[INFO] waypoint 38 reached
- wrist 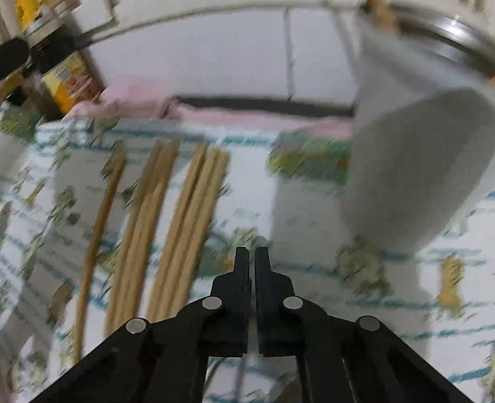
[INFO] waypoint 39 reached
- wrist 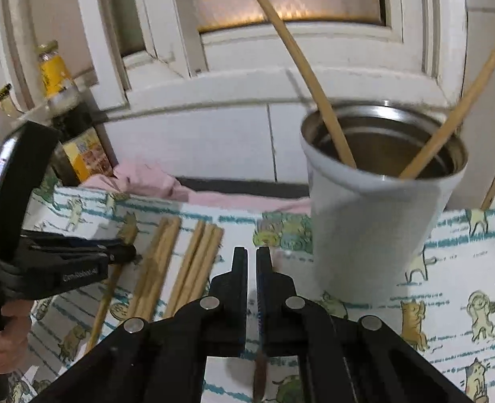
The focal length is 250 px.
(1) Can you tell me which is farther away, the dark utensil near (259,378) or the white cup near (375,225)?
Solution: The dark utensil lies farther out.
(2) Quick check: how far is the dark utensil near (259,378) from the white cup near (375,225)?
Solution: About 11.8 cm, straight-line.
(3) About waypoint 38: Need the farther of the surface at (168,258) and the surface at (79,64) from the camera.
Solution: I think the surface at (79,64).
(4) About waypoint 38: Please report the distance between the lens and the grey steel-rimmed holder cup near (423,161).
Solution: The depth is 6.6 cm.
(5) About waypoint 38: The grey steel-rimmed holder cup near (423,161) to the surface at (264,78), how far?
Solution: That's roughly 18.9 cm.
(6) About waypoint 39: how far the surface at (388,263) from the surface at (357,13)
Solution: roughly 28.5 cm
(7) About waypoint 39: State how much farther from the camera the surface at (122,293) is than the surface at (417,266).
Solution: 3.1 cm farther.
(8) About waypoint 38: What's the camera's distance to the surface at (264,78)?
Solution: Estimated at 21.6 cm.
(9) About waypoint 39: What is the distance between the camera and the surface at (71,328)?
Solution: That's 16.3 cm.
